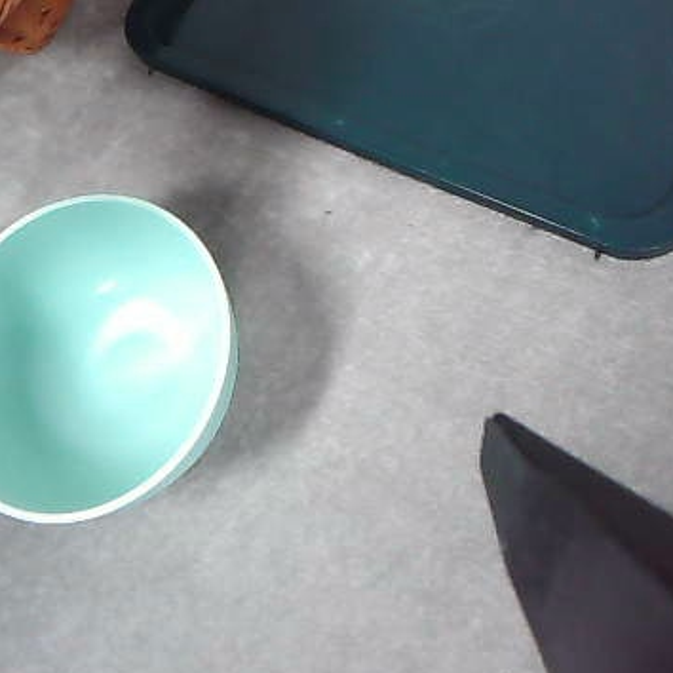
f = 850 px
- Suppose I mirror this picture across its vertical axis. Would the teal bowl seen at x=84, y=360 then appear on the left or right?
- Right.
- Because of the dark teal tray seen at x=540, y=27, which side of the frame is the safe lane, left or right?
- Left.
